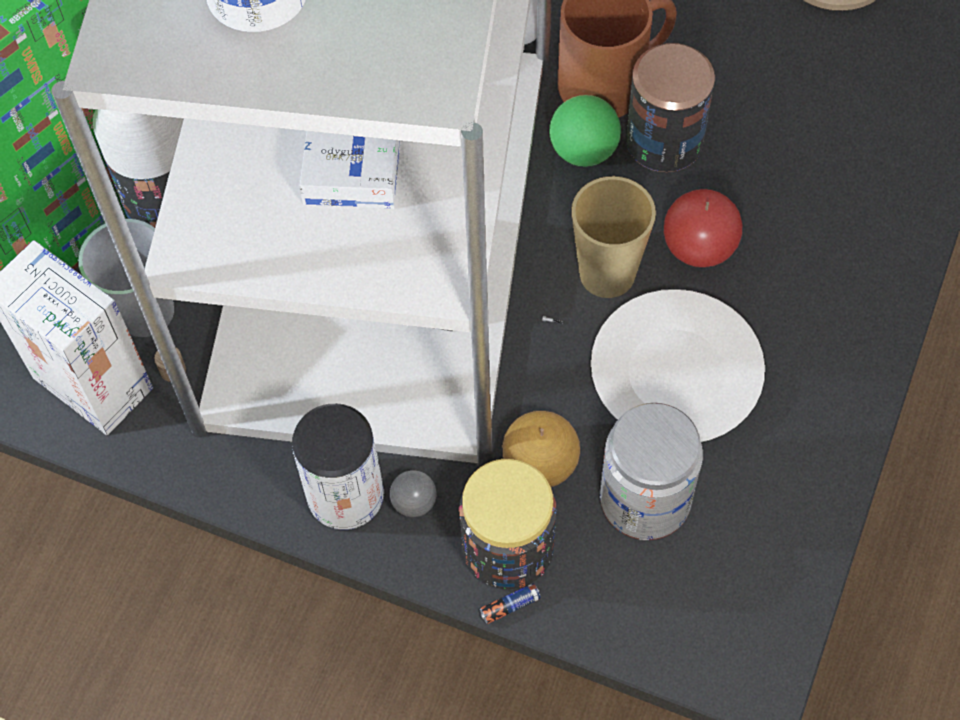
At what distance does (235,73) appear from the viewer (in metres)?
1.038

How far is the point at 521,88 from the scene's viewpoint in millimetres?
1627

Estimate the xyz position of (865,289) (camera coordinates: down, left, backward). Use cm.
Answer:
(-6.5, -35.5, -153.7)

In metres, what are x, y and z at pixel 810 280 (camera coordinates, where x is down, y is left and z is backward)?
(-0.073, -0.305, -1.543)

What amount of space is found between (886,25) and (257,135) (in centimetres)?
70.4

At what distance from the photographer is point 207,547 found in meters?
2.378

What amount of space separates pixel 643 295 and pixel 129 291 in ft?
1.500

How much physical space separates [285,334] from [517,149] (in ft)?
0.949

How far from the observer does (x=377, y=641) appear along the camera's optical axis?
7.580ft

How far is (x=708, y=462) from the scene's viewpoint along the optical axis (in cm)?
146.2

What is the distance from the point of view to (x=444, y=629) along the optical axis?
7.600 feet

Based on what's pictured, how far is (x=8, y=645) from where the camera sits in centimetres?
231.8

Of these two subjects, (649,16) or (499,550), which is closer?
(499,550)

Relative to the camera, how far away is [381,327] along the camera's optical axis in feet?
4.951

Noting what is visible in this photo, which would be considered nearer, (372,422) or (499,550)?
(499,550)

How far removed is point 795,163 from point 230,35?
717 millimetres

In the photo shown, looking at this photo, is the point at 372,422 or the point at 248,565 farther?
the point at 248,565
